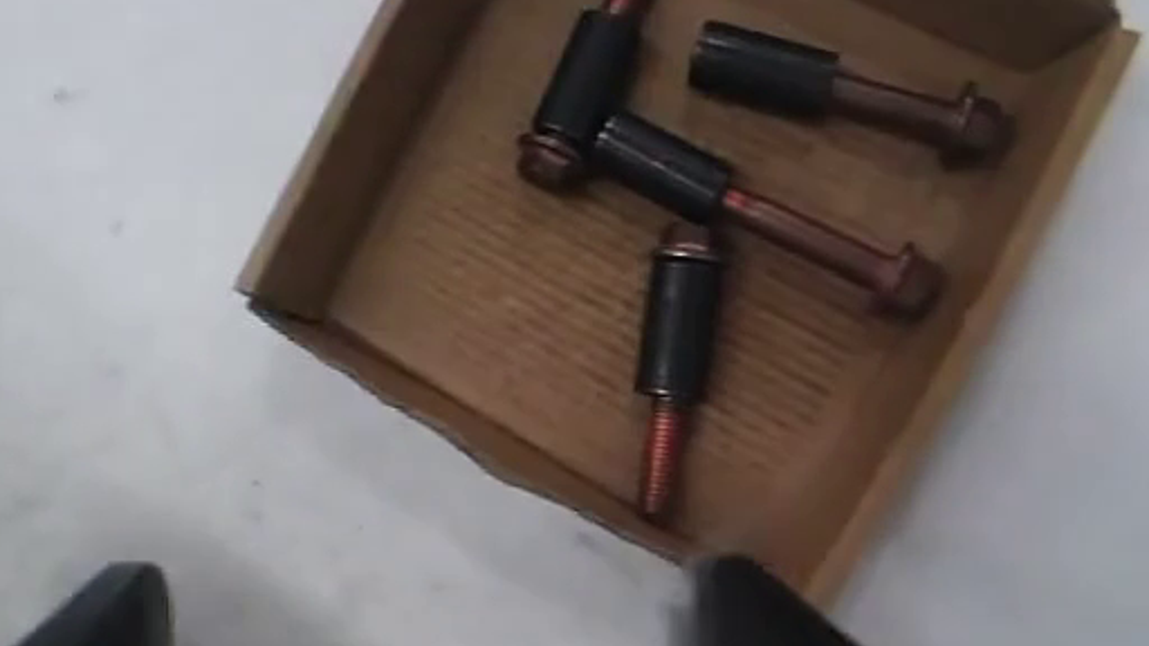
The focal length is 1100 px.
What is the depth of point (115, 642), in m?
0.098
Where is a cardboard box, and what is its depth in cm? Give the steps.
Position in the image: (366, 93)
Opposite edges: (375, 16), (992, 327)
Apparent size = √((992 − 375)² + (327 − 16)²) = 691 px
Real size ≈ 16.0 cm
Depth = focal length × real size ÷ apparent size = 1100 × 16.0 ÷ 691 = 25.5 cm
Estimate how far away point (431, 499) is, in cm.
30.0
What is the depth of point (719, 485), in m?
0.287
